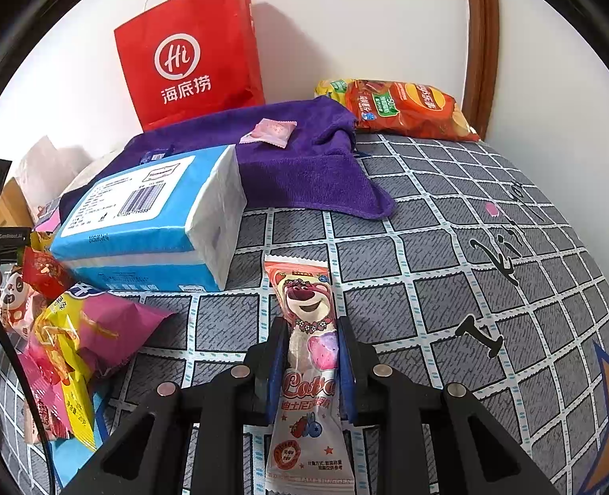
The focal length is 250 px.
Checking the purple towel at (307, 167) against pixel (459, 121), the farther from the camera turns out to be pixel (459, 121).
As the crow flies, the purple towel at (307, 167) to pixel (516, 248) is 0.178 m.
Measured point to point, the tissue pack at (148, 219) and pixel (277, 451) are 0.123 m apart.
